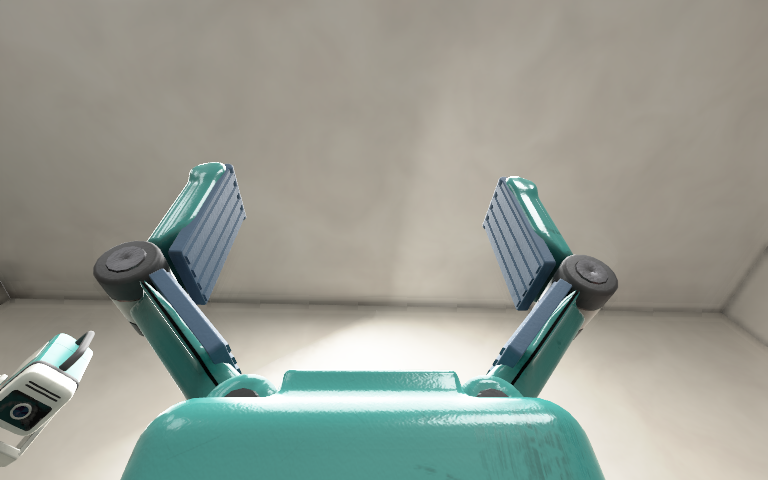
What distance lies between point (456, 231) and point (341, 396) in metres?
1.765

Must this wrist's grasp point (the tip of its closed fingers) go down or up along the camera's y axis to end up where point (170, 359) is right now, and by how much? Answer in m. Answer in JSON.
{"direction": "down", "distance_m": 0.044}

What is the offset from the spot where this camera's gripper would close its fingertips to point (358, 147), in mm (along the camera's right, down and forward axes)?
(-107, -394, 1414)

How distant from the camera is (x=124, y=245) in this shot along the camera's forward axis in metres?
0.090

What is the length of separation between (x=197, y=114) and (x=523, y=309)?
166.0 cm

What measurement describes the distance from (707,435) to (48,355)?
84.83 inches

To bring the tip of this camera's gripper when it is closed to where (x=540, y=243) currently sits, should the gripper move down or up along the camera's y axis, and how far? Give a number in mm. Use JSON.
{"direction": "down", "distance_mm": 18}

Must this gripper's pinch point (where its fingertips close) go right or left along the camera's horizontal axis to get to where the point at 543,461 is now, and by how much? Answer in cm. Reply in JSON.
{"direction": "right", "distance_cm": 2.9}

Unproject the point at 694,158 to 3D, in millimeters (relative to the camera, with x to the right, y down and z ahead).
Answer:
(1475, -387, 1653)

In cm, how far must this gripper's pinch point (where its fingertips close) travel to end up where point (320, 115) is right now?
145.8

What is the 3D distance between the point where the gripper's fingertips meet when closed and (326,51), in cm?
143.9

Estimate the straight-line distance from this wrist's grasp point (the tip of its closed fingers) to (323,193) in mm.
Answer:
1550

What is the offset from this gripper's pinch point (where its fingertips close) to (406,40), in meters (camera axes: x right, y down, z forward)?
(0.094, -0.761, 1.222)

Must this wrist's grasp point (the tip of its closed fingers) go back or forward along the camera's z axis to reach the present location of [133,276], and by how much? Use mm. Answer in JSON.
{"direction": "back", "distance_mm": 51}

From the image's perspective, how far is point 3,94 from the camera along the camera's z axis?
1.378m

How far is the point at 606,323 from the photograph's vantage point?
1.990 metres

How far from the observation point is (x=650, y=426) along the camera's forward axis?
4.711 ft

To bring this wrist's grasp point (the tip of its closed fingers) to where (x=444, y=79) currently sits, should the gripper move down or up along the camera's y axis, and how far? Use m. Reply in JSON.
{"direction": "up", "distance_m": 0.643}

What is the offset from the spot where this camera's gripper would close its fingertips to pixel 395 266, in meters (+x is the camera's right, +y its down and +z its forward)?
(0.068, 0.159, 1.731)

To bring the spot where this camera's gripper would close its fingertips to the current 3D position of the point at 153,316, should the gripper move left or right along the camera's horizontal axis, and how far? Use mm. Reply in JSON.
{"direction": "left", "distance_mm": 49}
